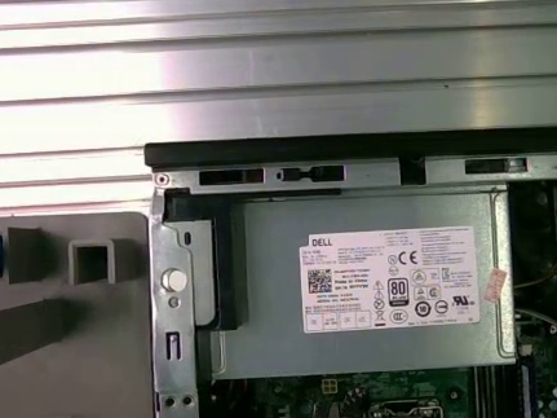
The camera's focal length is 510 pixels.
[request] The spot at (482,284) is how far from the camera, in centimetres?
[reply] 21.7
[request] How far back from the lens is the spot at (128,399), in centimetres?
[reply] 37.1
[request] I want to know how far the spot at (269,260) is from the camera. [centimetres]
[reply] 22.1
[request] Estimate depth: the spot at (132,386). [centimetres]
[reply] 37.2
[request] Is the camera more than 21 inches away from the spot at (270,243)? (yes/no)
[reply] No
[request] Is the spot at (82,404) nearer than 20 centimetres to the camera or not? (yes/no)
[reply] No
